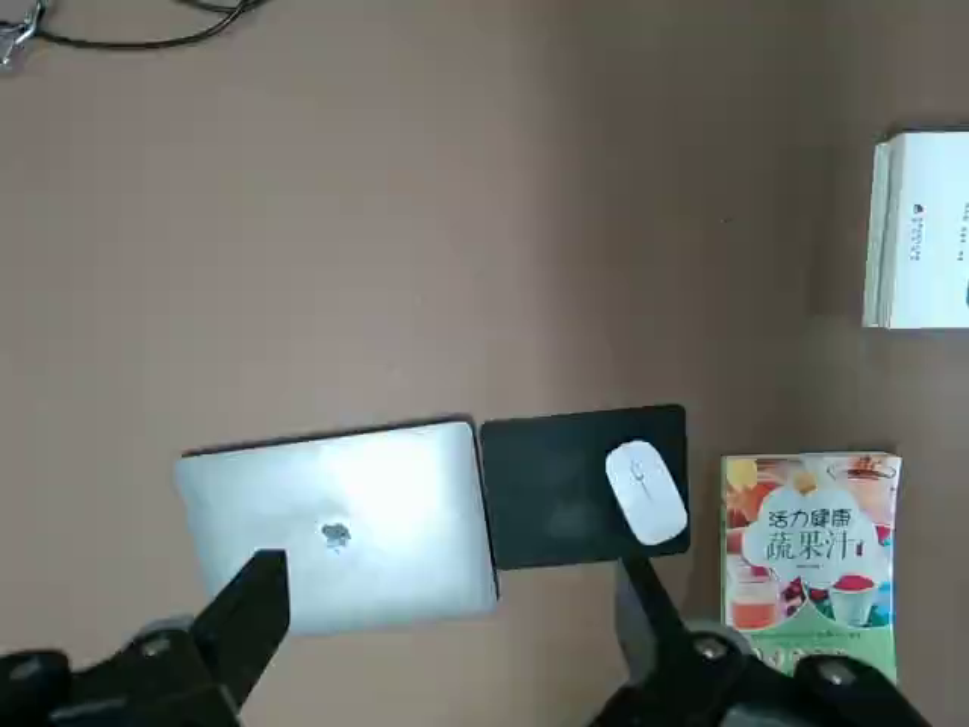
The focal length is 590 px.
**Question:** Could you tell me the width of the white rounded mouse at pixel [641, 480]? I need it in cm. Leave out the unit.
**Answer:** 5.7

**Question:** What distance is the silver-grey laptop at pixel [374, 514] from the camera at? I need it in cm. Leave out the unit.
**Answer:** 59.8

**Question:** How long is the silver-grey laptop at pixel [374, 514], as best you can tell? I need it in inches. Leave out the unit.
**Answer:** 11.7

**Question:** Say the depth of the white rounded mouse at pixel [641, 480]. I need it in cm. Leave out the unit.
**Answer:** 58.1

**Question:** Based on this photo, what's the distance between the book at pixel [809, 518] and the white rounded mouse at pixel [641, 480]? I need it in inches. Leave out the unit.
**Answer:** 7.2

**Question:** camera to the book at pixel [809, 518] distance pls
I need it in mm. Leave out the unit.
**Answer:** 598

